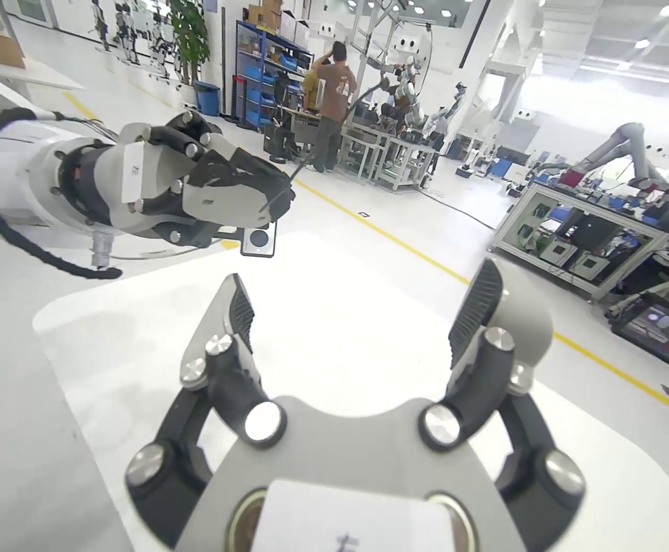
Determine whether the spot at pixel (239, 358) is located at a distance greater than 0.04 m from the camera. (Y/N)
Y.

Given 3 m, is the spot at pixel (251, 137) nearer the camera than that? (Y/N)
N.

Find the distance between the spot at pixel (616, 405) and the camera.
Approx. 1.48 m.

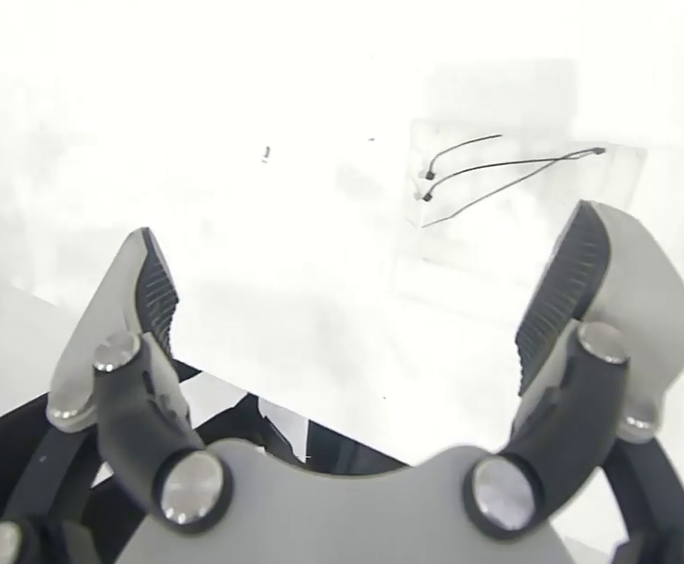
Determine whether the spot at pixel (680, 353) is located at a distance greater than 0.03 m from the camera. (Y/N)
Y.

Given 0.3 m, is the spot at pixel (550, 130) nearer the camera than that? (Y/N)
Y.

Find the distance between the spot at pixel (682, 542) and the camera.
Approx. 0.07 m.

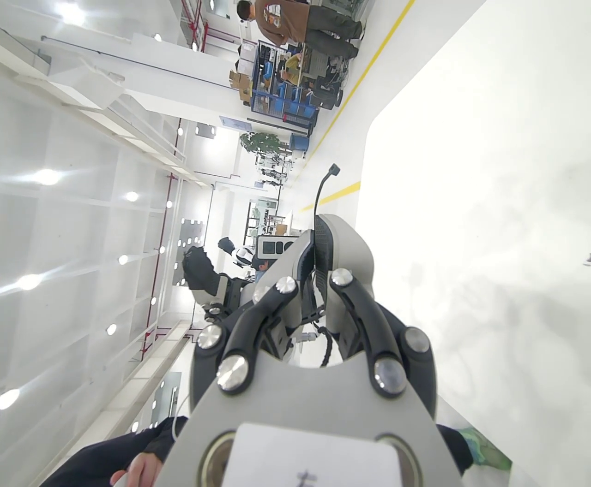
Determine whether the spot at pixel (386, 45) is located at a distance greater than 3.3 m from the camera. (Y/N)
N.

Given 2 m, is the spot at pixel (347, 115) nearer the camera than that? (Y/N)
N.

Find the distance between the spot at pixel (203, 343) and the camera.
Approx. 0.07 m.

